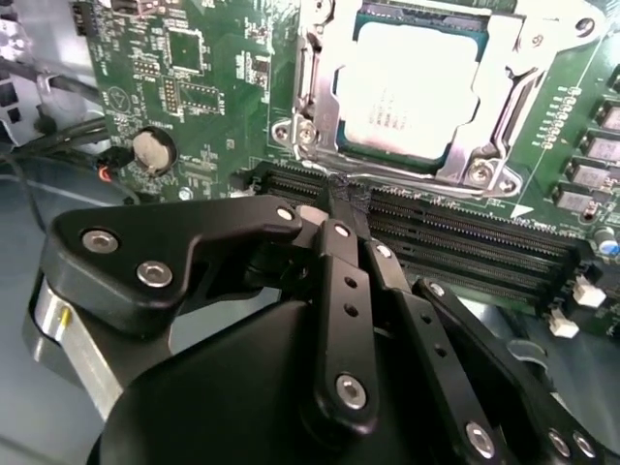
**Quick one: depth of pixel 87,17?
(a) 0.161 metres
(b) 0.109 metres
(c) 0.237 metres
(d) 0.350 metres**
a

**closer to camera: the coin battery at pixel 151,147 or the cpu cover at pixel 499,92?
(a) the coin battery
(b) the cpu cover**
b

**How far do you reckon the cpu cover at pixel 499,92 is from the coin battery at pixel 151,147?
(a) 0.152 metres
(b) 0.454 metres
(c) 0.088 metres
(d) 0.263 metres**
a

**From the camera's viewpoint, is pixel 17,220 closer in than pixel 29,450?
(a) Yes
(b) No**
b

**Pixel 27,94 or pixel 102,391: which one is nearer the camera?
(a) pixel 102,391
(b) pixel 27,94**
a

**depth of pixel 98,263
(a) 0.106 metres
(b) 0.068 metres**
b

**How far from pixel 29,450 is pixel 102,391?
(a) 0.057 metres
(b) 0.088 metres
(c) 0.037 metres
(d) 0.137 metres**
b

